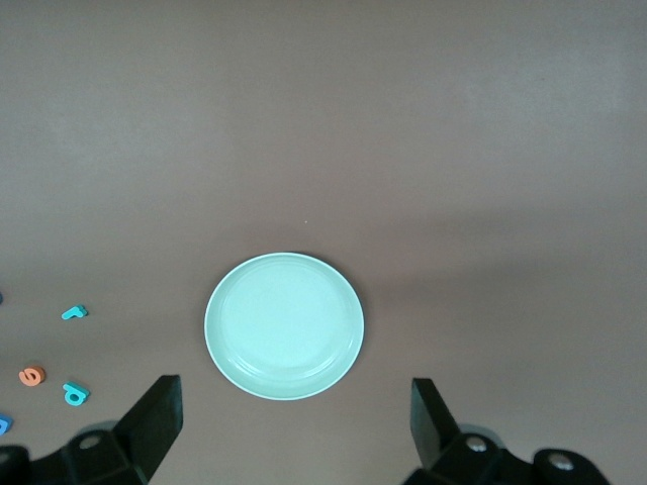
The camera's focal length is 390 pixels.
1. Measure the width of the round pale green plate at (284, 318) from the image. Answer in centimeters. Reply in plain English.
That'd be about 19.7cm.
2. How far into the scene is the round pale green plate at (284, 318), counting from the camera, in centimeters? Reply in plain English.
About 50.6cm.
